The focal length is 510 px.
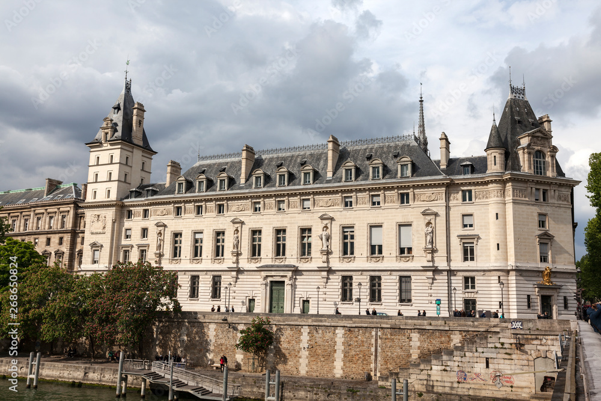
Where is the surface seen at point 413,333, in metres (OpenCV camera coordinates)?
(7.40, 8.68, 33.50)

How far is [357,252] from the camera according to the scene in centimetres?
4406

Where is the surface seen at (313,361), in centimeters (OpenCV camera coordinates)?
(90, 1118, 3572)

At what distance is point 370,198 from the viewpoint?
44.8 meters

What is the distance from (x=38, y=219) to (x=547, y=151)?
5942cm

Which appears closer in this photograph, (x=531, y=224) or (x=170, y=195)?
(x=531, y=224)

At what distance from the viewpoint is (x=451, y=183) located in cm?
4284

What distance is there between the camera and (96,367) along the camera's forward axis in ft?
122

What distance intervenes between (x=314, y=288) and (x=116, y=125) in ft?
101

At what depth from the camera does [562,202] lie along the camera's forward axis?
42.1 metres

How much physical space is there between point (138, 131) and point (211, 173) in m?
11.9

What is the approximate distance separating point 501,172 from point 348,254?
14.3 m

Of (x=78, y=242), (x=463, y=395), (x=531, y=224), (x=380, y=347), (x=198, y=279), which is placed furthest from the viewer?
(x=78, y=242)

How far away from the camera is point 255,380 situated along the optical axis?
108 feet

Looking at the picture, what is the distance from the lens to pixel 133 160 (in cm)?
5822

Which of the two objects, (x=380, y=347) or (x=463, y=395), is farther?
(x=380, y=347)

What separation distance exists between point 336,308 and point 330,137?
15.8 m

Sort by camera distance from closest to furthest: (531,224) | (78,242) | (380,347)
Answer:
(380,347) → (531,224) → (78,242)

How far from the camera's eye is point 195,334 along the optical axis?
4003 cm

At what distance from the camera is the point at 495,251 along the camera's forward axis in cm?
4041

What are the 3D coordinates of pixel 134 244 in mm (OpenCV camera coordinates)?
(-17122, 4537, 53031)

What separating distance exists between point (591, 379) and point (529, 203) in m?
36.6

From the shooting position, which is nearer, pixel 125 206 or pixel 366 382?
pixel 366 382
